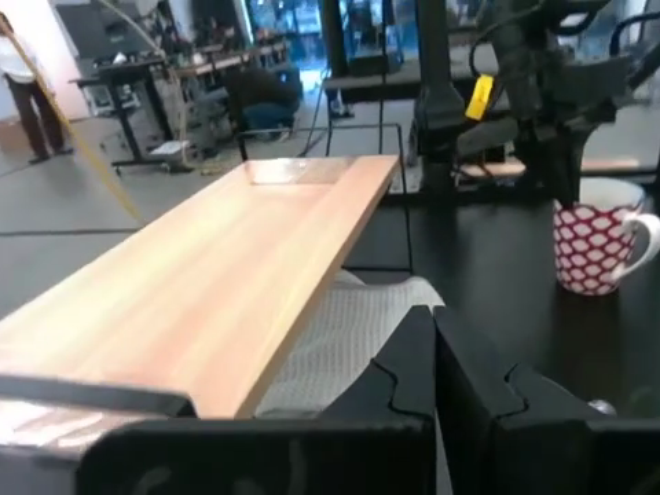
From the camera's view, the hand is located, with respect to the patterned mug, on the left.
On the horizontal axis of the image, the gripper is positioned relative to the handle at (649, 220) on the left.
